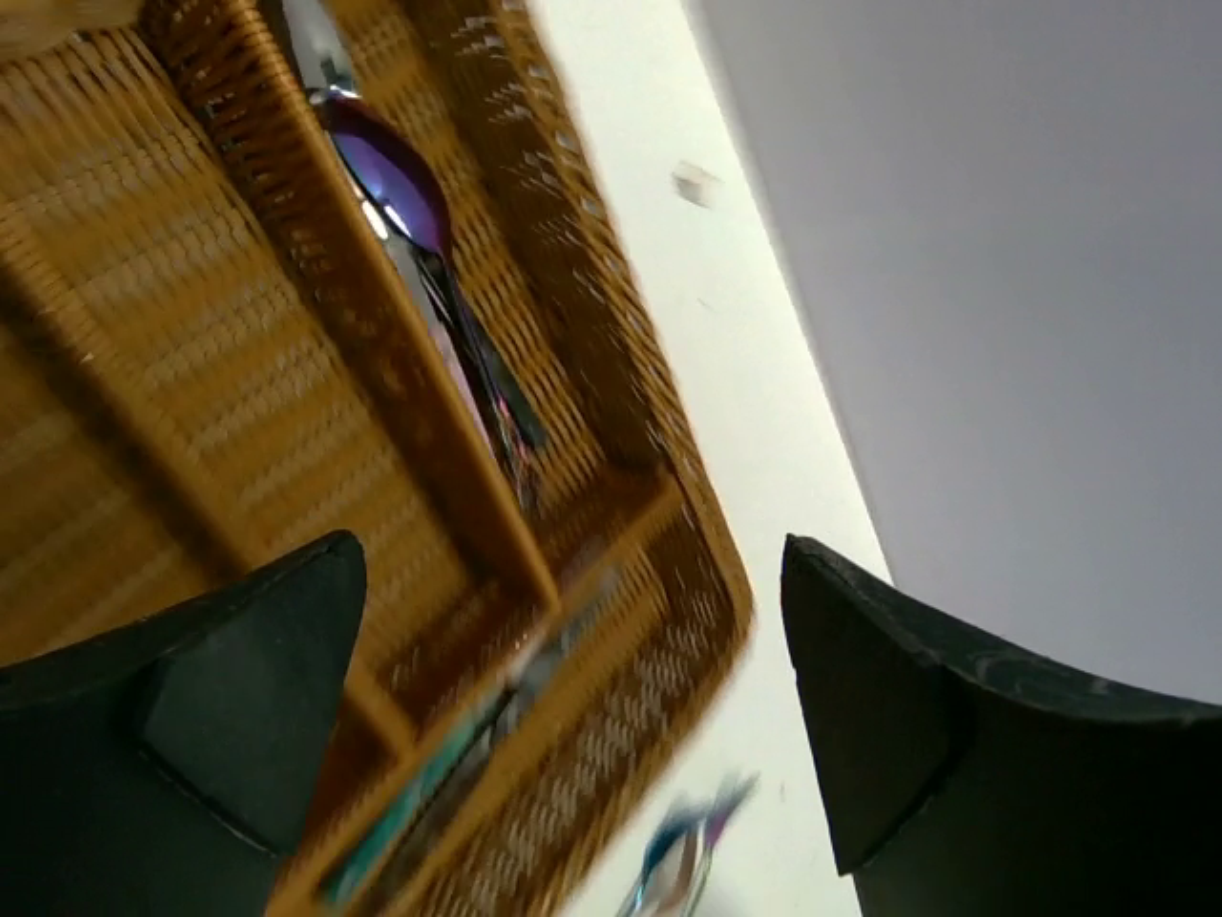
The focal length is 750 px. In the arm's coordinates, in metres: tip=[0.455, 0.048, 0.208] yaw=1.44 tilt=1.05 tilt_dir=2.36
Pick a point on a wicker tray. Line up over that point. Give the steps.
Wicker tray: pixel (226, 390)
Going straight down, the gripper lands at: (230, 468)
Error right in the picture ≈ 0.000 m
Error up in the picture ≈ 0.029 m
Picture right, in the arm's axes = (cos(yaw), sin(yaw)) = (cos(1.44), sin(1.44)) = (0.130, 0.991)
Picture up, in the arm's axes = (-sin(yaw), cos(yaw)) = (-0.991, 0.130)
Move = error right × picture right + error up × picture up = 0.000 × (0.130, 0.991) + 0.029 × (-0.991, 0.130) = (-0.029, 0.004) m
Target = tip + move = (0.455, 0.048) + (-0.029, 0.004) = (0.426, 0.052) m
Length of the move = √((-0.029)² + 0.004²) = 0.029 m
Lined up to begin with (within 0.02 m)? 0.029 ≥ 0.02, so no
